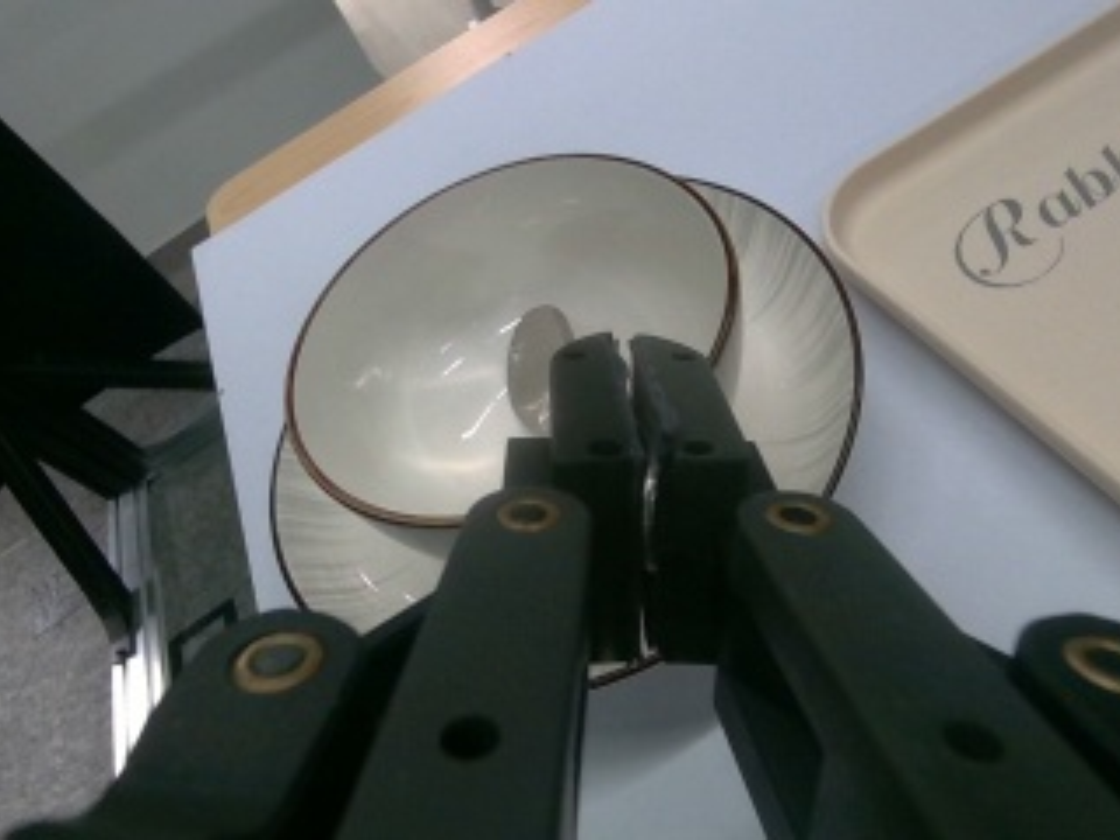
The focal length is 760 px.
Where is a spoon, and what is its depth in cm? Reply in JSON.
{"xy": [540, 334], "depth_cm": 22.4}
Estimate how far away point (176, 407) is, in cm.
148.3
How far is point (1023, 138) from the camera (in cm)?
25.3
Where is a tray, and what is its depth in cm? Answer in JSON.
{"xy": [1072, 232], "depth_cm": 22.7}
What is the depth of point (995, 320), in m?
0.219
